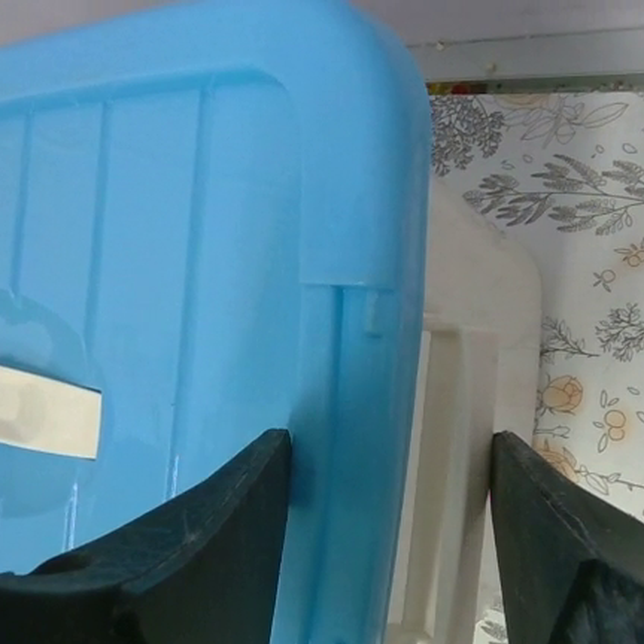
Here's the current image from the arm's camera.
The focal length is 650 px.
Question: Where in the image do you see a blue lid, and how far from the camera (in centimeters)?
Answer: column 128, row 285, 18.3 cm

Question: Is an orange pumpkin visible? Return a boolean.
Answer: False

